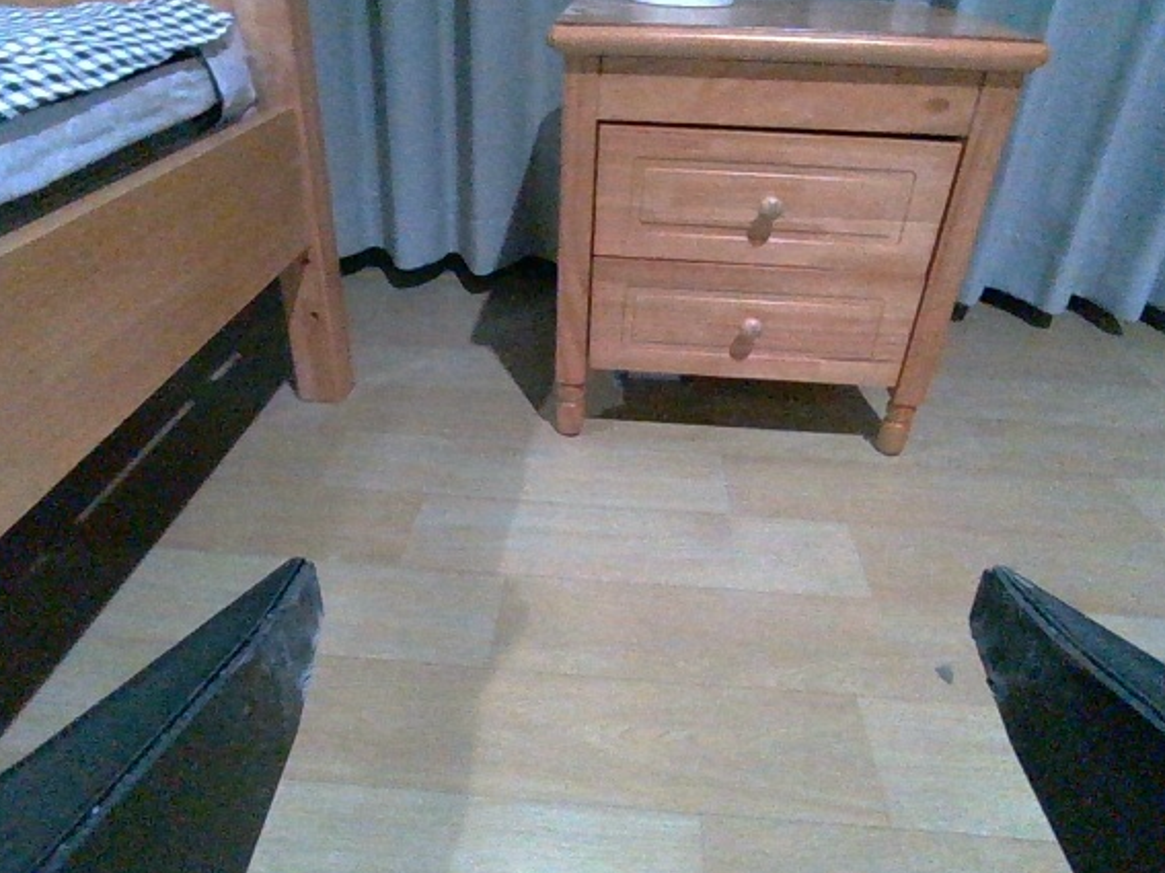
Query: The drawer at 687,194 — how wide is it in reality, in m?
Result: It's about 0.140 m across.
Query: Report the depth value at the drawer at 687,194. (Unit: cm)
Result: Roughly 88.8 cm.
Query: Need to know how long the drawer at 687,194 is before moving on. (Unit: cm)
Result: I make the drawer at 687,194 about 37.2 cm.
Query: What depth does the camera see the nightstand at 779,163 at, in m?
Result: About 0.861 m.
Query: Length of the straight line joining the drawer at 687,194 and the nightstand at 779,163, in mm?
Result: They're about 101 mm apart.
